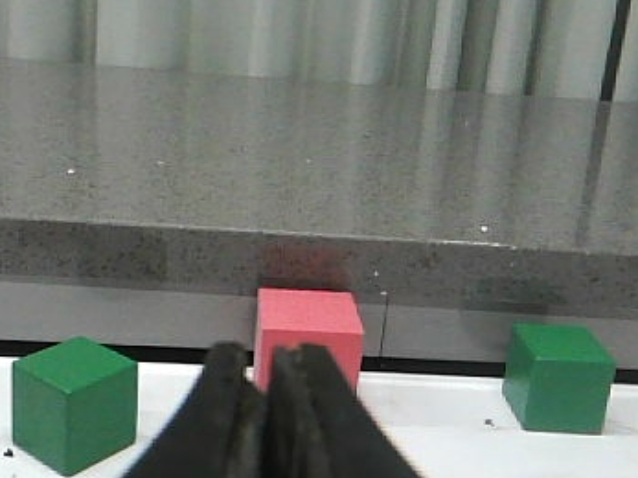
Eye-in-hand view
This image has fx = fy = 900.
- Which one's nearer, the spot at (216, 37) or the spot at (407, 377)?
- the spot at (407, 377)
- Range to the spot at (146, 173)? In centimeters, please.
- 67.4 cm
- If you measured from the camera, would the spot at (607, 15) or the spot at (394, 341) be closer?
- the spot at (394, 341)
- Tell me the distance from the viewpoint to the spot at (563, 19). In centimeters, please.
- 121.1 cm
- From this vantage point, how far off is the spot at (175, 190)? In centimeters, please.
- 63.9 cm
- Tell me how far it is between the spot at (216, 37) and the spot at (394, 341). In centimeters, please.
- 68.7 cm
